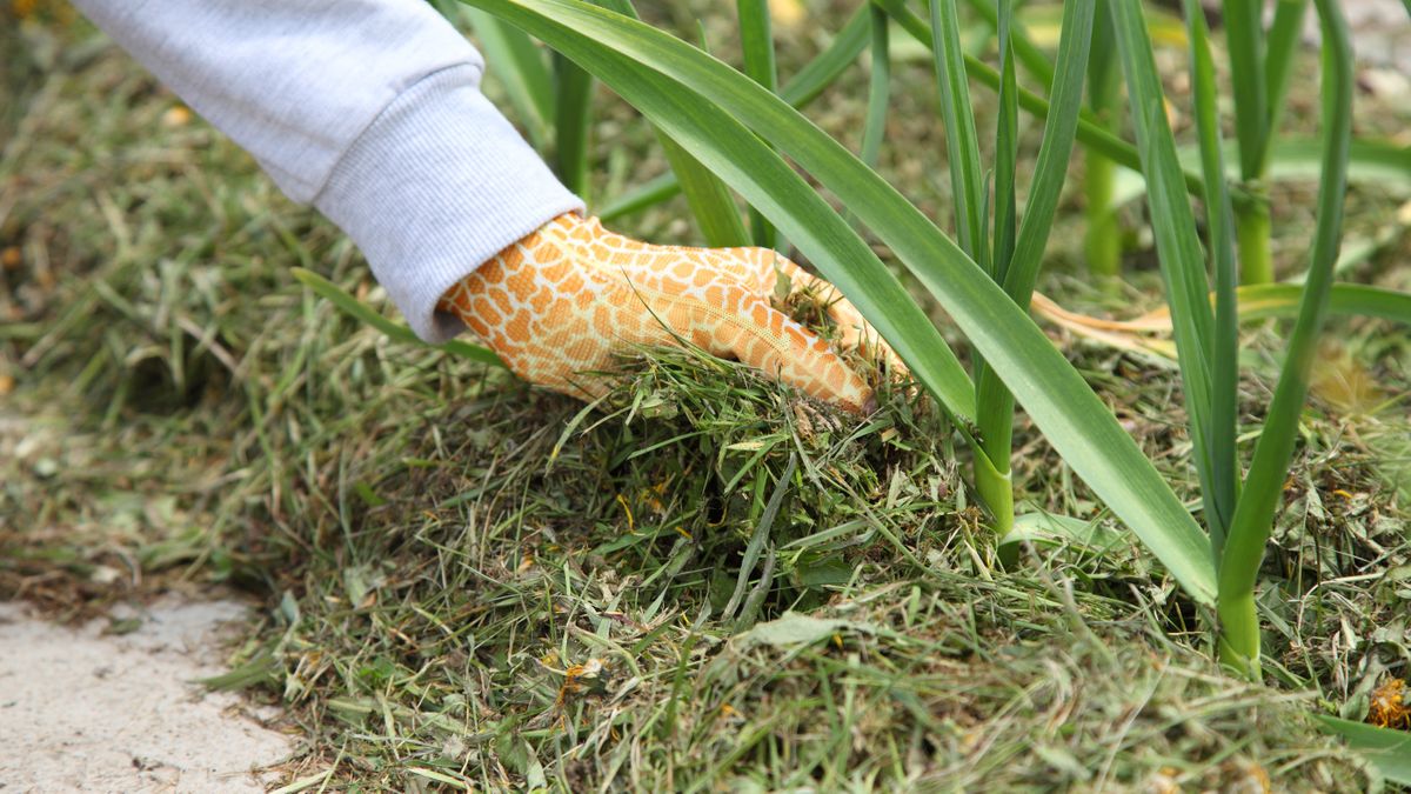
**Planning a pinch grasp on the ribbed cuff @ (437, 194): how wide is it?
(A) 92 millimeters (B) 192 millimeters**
(A)

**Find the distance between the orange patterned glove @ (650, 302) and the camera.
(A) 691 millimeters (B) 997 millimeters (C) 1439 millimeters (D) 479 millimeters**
(A)

